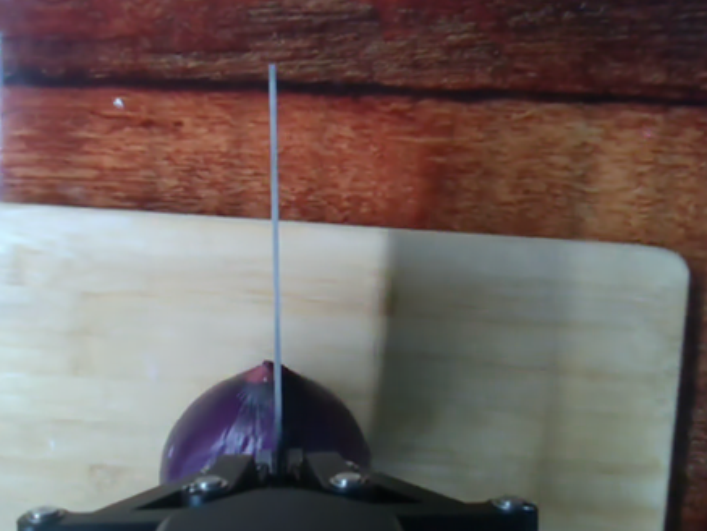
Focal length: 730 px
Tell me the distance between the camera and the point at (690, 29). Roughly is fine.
about 0.35 m
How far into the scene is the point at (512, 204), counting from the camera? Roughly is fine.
about 0.35 m
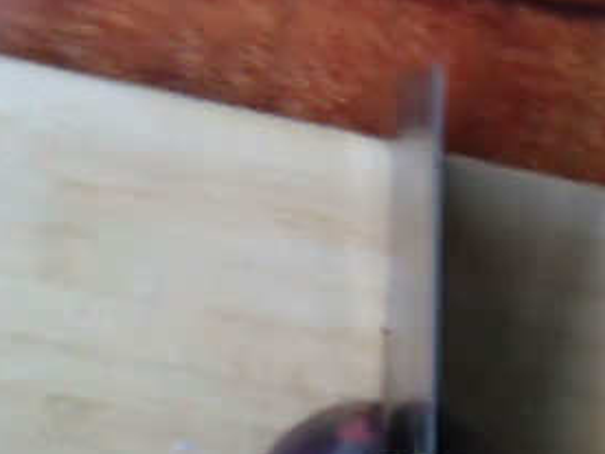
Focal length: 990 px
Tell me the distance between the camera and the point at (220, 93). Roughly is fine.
about 0.39 m
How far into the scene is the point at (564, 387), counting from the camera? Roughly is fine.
about 0.37 m
